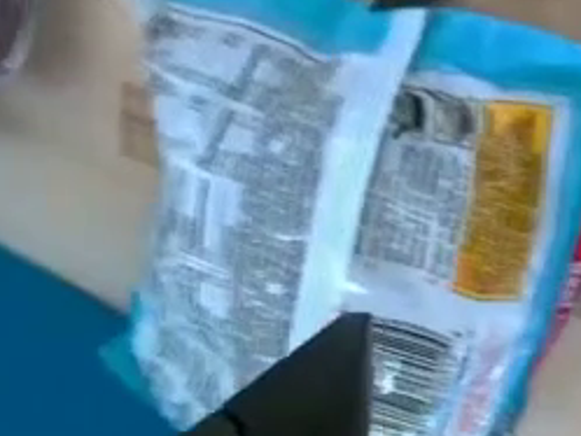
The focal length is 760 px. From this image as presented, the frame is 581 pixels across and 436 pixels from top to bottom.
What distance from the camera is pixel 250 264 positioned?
175mm

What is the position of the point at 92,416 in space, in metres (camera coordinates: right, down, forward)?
(-0.054, 0.055, 0.222)

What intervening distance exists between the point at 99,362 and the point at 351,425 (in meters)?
0.16

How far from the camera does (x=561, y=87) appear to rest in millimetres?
139

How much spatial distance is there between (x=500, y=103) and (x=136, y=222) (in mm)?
129

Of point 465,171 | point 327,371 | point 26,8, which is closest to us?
point 327,371

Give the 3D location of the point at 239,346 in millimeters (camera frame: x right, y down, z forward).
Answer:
(-11, 30, 184)

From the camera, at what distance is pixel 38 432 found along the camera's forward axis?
21.2cm

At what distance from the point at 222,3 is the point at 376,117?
0.04 m

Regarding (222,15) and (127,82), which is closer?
(222,15)

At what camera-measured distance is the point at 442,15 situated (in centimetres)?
15.0

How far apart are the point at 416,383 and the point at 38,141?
13.6 centimetres

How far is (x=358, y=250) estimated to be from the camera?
0.16 meters

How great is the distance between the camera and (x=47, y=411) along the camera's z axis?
218mm

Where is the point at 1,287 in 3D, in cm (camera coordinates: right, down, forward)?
(-8.6, 2.1, 24.8)

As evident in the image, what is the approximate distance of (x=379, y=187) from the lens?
0.16 m

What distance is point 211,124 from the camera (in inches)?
6.63

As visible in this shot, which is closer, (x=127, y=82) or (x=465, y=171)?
(x=465, y=171)

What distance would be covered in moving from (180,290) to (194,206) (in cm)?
2.4

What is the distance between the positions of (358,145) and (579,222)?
4.7cm

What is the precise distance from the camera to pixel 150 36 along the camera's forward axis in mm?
169

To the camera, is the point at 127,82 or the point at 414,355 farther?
the point at 127,82

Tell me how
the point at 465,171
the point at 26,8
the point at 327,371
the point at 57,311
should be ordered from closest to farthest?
the point at 327,371 → the point at 465,171 → the point at 26,8 → the point at 57,311
